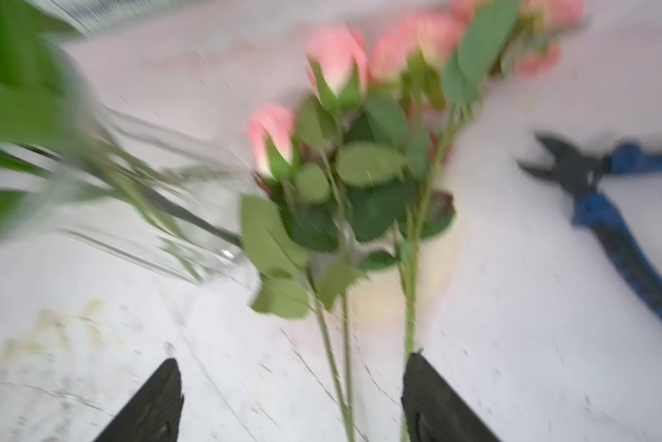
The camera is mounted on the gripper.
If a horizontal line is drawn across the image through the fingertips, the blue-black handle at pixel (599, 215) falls above it.
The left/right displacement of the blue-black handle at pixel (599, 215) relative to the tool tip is 18.3 cm right.
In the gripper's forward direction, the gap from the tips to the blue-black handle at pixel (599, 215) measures 10.3 cm.
